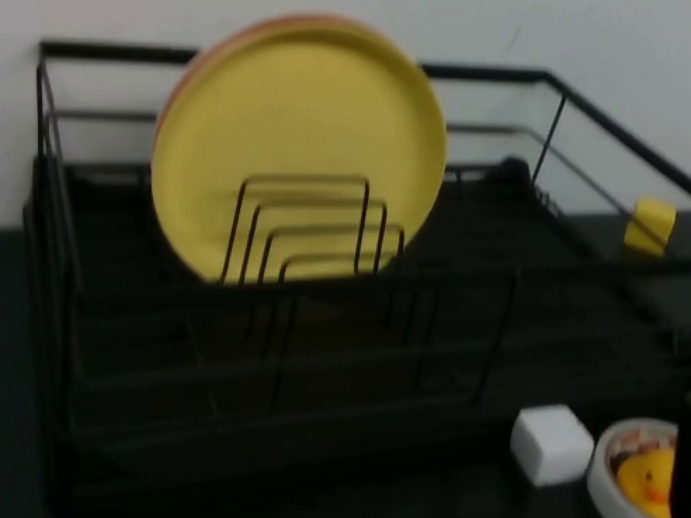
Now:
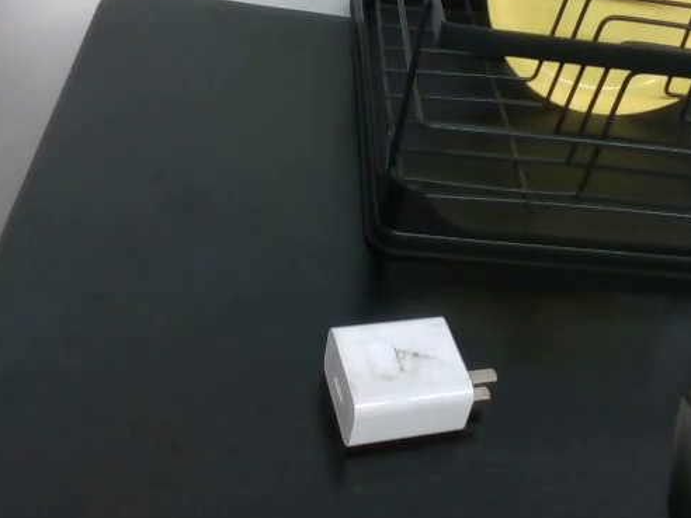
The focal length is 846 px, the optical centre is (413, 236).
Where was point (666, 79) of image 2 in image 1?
[355, 257]
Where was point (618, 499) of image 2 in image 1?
out of view
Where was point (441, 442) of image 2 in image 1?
out of view
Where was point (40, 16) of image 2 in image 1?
out of view
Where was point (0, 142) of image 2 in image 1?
out of view
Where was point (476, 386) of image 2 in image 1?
out of view
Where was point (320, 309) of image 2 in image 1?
out of view
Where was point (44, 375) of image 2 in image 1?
out of view
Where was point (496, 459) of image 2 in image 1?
out of view
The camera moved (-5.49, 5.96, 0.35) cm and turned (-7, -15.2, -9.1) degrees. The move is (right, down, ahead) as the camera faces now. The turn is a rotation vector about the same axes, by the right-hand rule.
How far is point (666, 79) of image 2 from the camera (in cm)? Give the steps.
Match in image 1: (355, 257)
Lens distortion: small
Without the rotation = (355, 257) rotated by (7, 15.2, 9.1) degrees = (587, 161)
Parallax in y = 161 − 79 = 82 px
Pixels from centre = 161 − 236 = -75 px
Depth = (focal length × move down − pixels from centre × move ahead) ÷ parallax = (846 × 5.96 − (-75) × 0.35) ÷ 82 = (5042.16 − (-26.25)) ÷ 82 = 5068.41 ÷ 82 = 61.8 cm
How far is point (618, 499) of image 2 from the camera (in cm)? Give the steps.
Match in image 1: out of view, so can't triangulate
Depth by eye ≈ 36.6 cm
